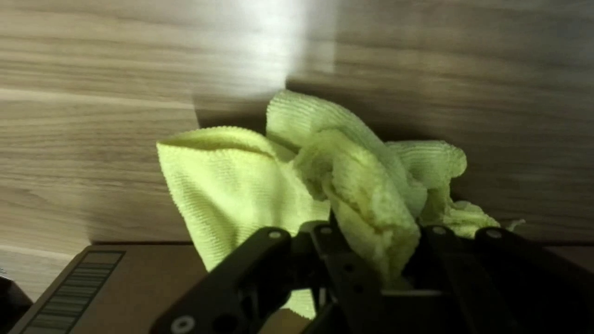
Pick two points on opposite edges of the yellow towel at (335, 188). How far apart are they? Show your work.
Actual span: about 14.0 cm
Endpoints: (162, 172), (450, 199)
Span in the image = sqrt((450 - 162)^2 + (199 - 172)^2) = 289 px
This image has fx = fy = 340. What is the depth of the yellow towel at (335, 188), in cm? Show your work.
Distance from the camera = focal length * actual span / span in the image = 340 * 14.0 / 289 = 16.5 cm
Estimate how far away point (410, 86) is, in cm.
15.5
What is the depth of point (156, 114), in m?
0.192
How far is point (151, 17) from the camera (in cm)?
15.8
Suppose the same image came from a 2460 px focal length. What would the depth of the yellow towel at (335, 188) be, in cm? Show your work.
Distance from the camera = focal length * actual span / span in the image = 2460 * 14.0 / 289 = 119.2 cm
